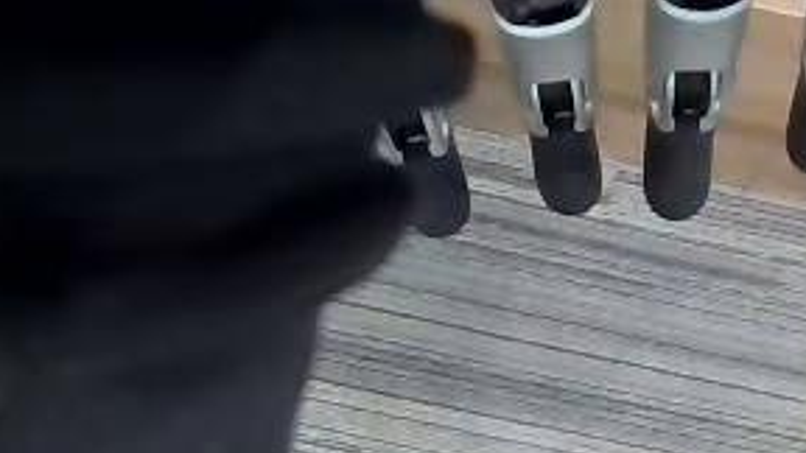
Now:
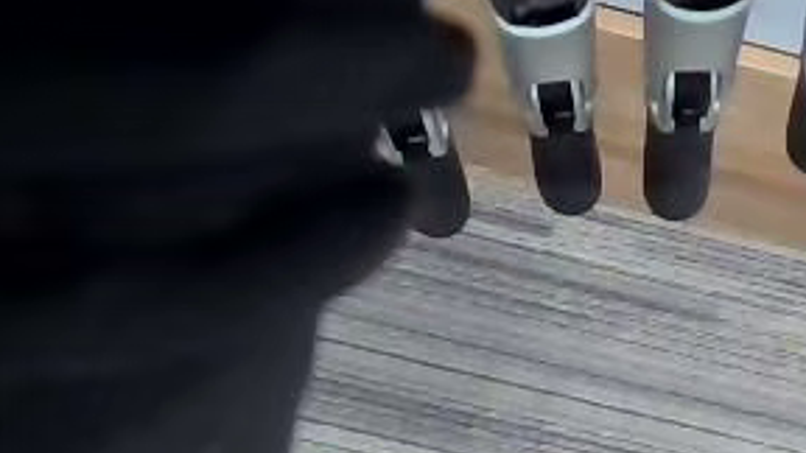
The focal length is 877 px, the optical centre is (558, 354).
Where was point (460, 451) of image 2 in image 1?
[533, 421]
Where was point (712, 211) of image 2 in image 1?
[772, 175]
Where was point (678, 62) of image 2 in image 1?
on the gripper
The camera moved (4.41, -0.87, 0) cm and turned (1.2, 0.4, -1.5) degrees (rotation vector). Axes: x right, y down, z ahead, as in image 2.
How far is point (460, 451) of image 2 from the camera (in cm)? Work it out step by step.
Match in image 1: (533, 421)
Lens distortion: small
Corrected for the turn = (533, 421) rotated by (-1.2, -0.4, 1.5) degrees = (525, 439)
Disparity in x = 525 - 460 = 65 px
Pixels from centre = 525 - 558 = -33 px
Depth = (focal length * move right - pixels from centre * move ahead) / disparity = (877 * 4.41 - (-33) * 0) / 65 = (3867.57 - 0) / 65 = 3867.57 / 65 = 59.5 cm
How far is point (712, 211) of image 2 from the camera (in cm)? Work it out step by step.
Match in image 1: (772, 175)
Lens distortion: small
Corrected for the turn = (772, 175) rotated by (-1.2, -0.4, 1.5) degrees = (769, 200)
Disparity in x = 769 - 712 = 57 px
Pixels from centre = 769 - 558 = 211 px
Depth = (focal length * move right - pixels from centre * move ahead) / disparity = (877 * 4.41 - 211 * 0) / 57 = (3867.57 - 0) / 57 = 3867.57 / 57 = 67.9 cm
